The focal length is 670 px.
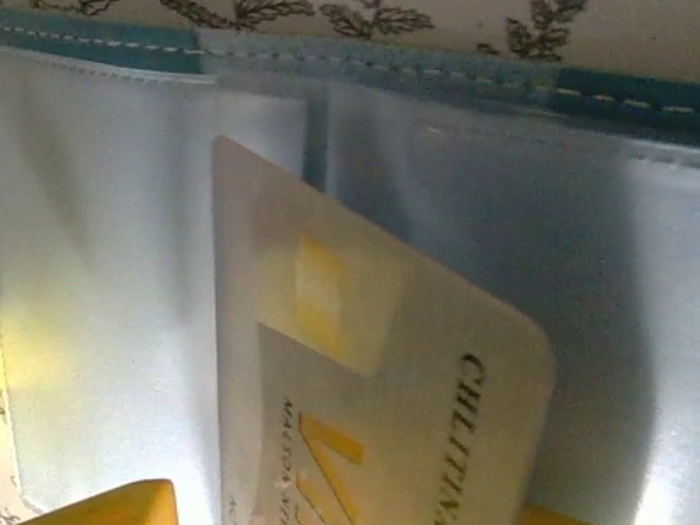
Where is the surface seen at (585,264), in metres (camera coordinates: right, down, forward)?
(0.026, 0.000, 0.076)

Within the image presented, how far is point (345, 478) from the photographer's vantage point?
0.078 meters

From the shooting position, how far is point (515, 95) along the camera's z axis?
73 millimetres

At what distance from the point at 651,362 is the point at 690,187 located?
20 mm

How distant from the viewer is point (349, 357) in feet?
0.239

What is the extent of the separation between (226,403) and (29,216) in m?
0.049

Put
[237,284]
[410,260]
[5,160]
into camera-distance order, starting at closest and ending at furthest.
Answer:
1. [410,260]
2. [237,284]
3. [5,160]

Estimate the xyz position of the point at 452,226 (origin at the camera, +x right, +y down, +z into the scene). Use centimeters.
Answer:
(1.2, -0.4, 8.0)

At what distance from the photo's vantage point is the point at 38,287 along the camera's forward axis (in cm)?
11.5

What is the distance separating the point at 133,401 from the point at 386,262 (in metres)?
0.069

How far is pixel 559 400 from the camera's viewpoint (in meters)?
0.084

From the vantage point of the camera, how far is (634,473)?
0.083m

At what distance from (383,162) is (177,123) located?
3.0cm

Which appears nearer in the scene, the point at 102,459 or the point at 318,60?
the point at 318,60

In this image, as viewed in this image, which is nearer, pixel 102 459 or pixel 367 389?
pixel 367 389

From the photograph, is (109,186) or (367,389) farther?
(109,186)

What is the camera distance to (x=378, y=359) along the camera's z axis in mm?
70

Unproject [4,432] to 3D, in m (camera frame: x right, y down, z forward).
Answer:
(-0.082, 0.041, 0.150)

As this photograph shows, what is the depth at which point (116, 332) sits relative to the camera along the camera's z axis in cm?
11.1

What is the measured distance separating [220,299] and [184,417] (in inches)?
1.10

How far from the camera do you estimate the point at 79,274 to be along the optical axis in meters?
0.109

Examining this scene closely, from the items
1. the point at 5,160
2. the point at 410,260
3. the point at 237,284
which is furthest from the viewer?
the point at 5,160
